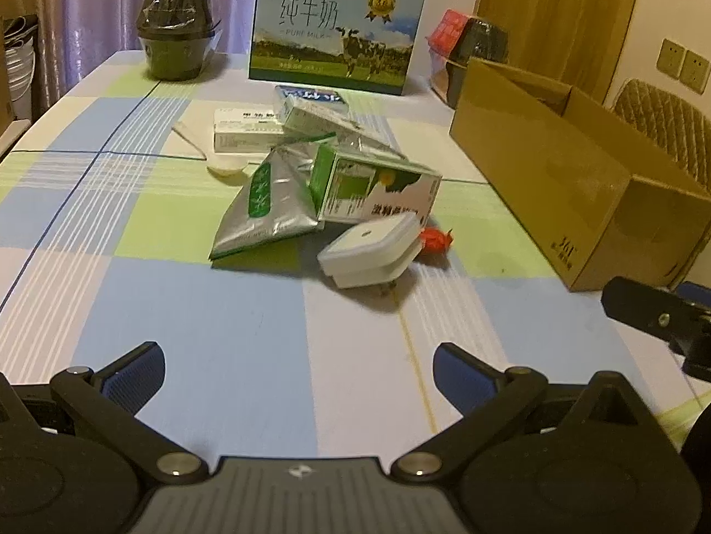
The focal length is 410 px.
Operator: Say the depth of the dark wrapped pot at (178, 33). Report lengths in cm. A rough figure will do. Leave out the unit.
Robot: 54
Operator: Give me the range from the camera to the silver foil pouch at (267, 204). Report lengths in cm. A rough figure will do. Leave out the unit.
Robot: 31
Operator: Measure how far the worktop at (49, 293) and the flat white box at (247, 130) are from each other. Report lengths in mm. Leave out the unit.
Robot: 275
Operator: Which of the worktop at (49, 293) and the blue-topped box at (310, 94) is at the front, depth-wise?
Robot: worktop
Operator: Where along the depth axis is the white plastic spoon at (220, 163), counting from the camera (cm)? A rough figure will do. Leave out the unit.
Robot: 43
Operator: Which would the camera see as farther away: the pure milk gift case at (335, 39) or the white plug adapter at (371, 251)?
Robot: pure milk gift case
